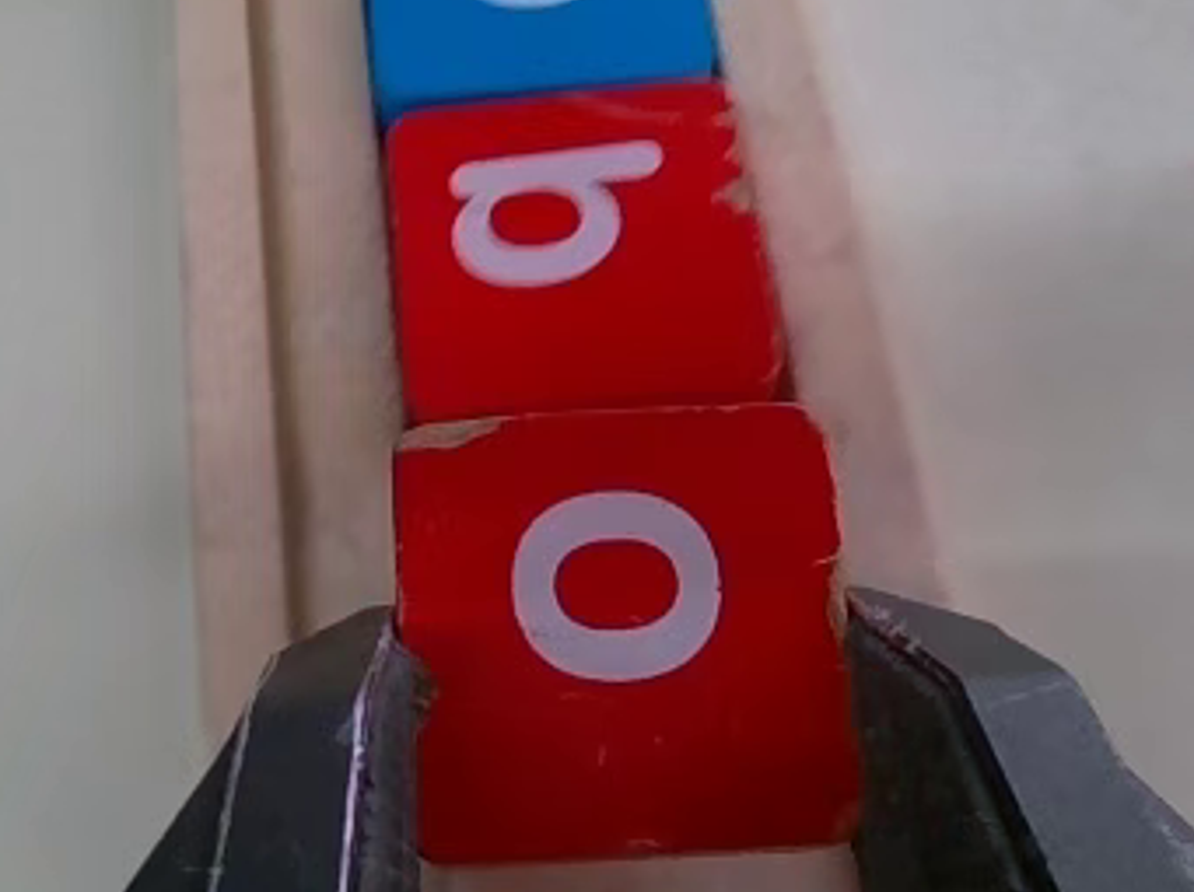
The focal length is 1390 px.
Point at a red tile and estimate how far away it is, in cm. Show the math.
Location: (621, 592)
Edge pixels: (611, 414), (637, 854)
Span in the image = √((637 − 611)² + (854 − 414)²) = 441 px
Actual span ≈ 3.2 cm
Depth = focal length × actual span ÷ span in the image = 1390 × 3.2 ÷ 441 = 10.1 cm
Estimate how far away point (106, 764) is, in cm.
11.5
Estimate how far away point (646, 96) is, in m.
0.130
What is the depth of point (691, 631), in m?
0.097
